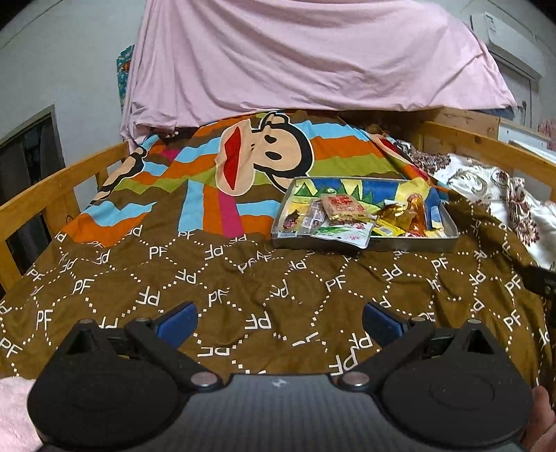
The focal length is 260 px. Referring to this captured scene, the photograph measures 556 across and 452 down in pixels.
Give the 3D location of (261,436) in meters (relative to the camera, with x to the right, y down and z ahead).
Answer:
(-0.003, 0.041, 0.039)

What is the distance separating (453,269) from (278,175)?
49.0 cm

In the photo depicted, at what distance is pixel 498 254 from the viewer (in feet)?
1.051

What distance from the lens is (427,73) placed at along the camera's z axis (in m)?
0.698

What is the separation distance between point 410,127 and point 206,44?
35.46 inches

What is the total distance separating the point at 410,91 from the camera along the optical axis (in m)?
0.748

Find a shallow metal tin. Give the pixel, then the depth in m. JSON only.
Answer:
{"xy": [452, 240], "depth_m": 0.386}

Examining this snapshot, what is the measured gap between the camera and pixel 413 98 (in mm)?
751

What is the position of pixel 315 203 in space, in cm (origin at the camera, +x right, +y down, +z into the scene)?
(8.0, -4.8, 54.5)

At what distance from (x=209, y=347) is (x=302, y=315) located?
115 millimetres

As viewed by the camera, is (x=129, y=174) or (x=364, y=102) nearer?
(x=129, y=174)

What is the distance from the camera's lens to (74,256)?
31.6 centimetres

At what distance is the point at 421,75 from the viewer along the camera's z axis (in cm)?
71.1

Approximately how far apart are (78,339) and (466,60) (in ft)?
3.863

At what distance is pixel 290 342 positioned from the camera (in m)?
0.264

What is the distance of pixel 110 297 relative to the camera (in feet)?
0.872

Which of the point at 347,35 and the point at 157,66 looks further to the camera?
the point at 157,66

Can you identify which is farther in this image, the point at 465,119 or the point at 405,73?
the point at 405,73
